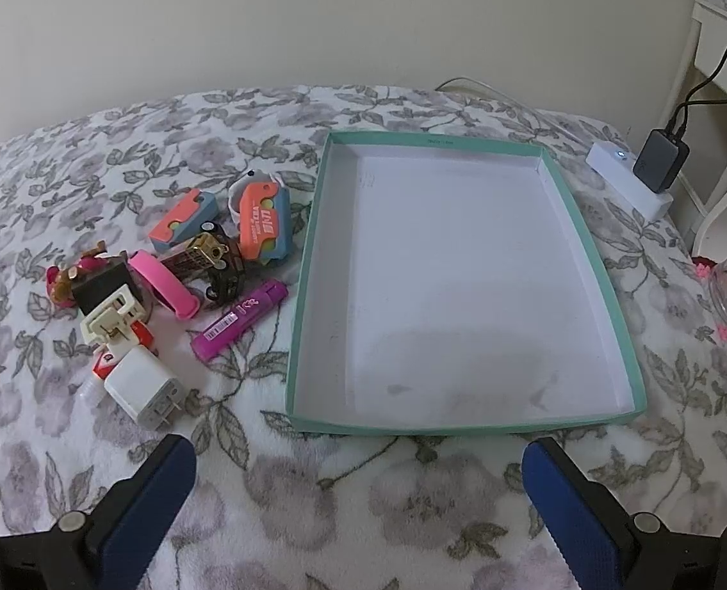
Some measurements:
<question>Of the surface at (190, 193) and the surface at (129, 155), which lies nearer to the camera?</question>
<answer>surface at (190, 193)</answer>
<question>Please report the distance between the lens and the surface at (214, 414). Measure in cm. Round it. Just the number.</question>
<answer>24</answer>
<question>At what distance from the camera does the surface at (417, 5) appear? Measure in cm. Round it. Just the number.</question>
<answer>44</answer>
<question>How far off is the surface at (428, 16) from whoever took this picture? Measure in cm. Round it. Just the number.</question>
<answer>45</answer>
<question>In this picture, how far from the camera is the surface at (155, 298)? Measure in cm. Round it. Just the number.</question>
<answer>29</answer>
